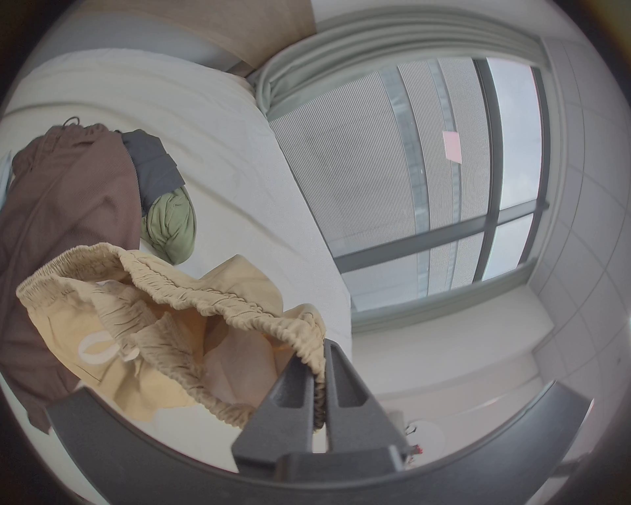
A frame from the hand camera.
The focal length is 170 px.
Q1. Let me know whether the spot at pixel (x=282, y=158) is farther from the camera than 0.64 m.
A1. Yes

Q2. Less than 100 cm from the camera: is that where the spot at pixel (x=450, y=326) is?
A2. No

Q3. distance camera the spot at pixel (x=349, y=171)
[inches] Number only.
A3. 44.3

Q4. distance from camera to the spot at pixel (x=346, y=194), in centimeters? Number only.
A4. 123.8

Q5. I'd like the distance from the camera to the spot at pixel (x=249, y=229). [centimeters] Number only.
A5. 48.9

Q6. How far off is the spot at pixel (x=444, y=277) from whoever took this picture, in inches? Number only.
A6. 62.1

